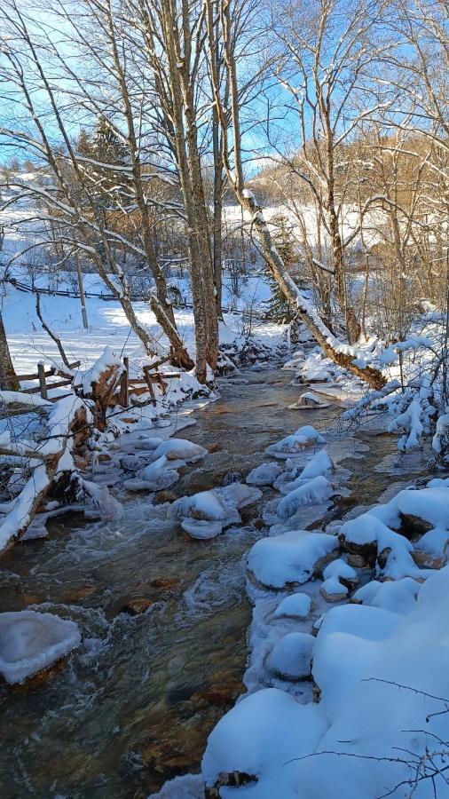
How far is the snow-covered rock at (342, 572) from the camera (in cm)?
368.0
